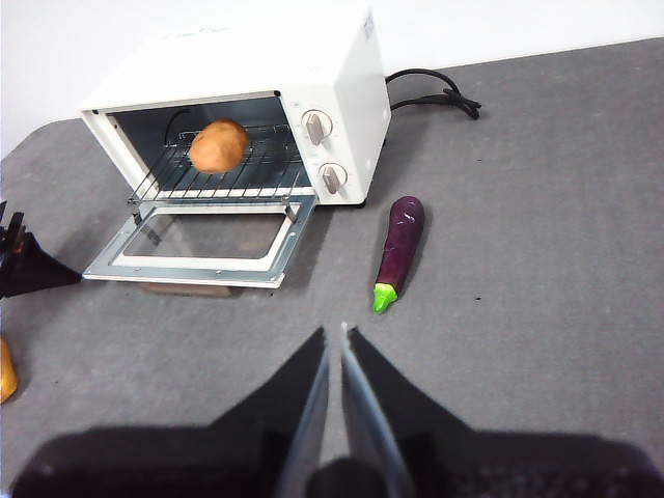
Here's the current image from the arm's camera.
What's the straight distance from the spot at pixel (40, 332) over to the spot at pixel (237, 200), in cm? 31.4 centimetres
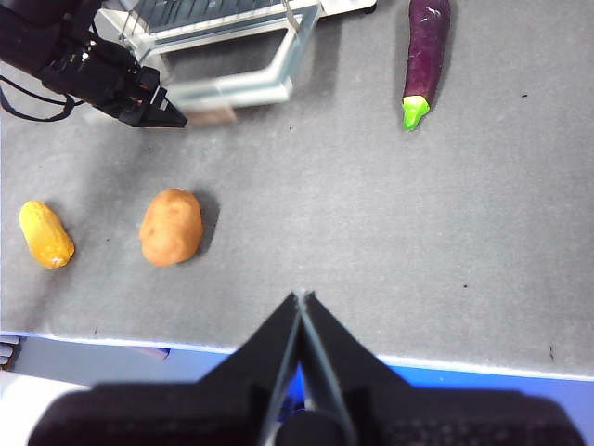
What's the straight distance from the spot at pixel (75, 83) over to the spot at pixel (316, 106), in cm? 25.1 centimetres
